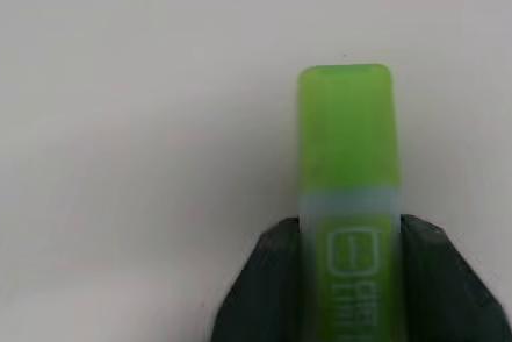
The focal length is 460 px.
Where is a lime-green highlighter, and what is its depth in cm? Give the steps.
Pixel: (351, 178)
Opposite edges: (303, 241), (398, 238)
Span in pixels = sqrt((398 - 303)**2 + (241 - 238)**2) = 95 px
Actual span ~ 2.1 cm
Distance = focal length * actual span / span in pixels = 460 * 2.1 / 95 = 10.2 cm
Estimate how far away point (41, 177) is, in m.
0.120
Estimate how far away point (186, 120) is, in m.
0.123
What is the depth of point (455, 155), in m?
0.123
